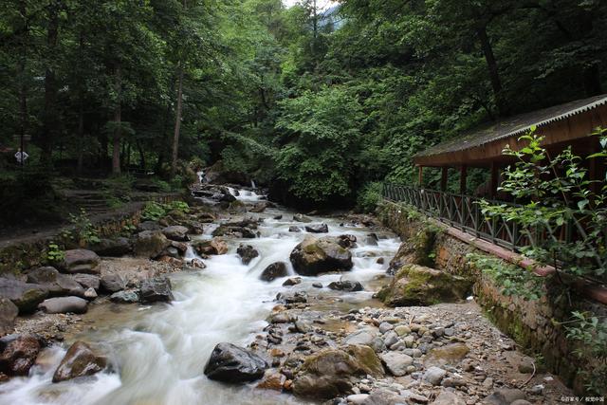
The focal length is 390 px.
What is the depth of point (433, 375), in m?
4.887
